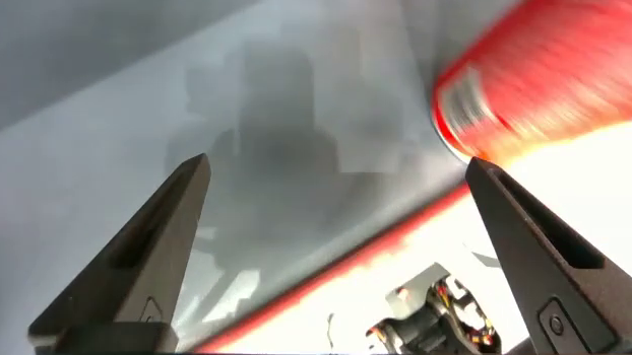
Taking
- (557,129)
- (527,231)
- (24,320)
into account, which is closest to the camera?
(527,231)

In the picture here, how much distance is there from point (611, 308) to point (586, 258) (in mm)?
17

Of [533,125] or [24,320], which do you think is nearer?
[533,125]

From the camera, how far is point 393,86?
0.611ft

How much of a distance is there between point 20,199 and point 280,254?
135mm

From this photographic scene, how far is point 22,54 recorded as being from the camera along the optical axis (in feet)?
0.583

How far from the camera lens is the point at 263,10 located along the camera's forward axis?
18.9cm

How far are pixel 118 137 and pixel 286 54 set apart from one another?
0.329 ft

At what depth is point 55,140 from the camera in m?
0.172

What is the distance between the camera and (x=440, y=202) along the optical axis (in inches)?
7.08

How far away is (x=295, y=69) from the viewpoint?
0.185 metres

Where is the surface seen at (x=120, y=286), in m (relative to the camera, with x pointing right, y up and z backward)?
(-0.042, -0.024, -0.071)

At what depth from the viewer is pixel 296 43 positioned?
18.7 centimetres

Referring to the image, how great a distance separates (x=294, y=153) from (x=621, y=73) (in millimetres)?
130

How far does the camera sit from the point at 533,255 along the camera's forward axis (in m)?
0.087

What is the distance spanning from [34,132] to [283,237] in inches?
5.58

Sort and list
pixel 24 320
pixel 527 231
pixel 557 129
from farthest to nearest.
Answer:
1. pixel 24 320
2. pixel 557 129
3. pixel 527 231

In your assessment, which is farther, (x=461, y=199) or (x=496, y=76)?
(x=461, y=199)

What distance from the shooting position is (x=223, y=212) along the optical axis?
17.1 centimetres

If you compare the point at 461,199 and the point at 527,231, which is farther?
the point at 461,199

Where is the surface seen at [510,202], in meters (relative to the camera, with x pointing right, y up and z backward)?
(0.058, -0.008, -0.099)

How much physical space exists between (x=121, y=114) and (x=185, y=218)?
105mm

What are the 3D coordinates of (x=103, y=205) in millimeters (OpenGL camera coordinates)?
(-109, -14, -169)
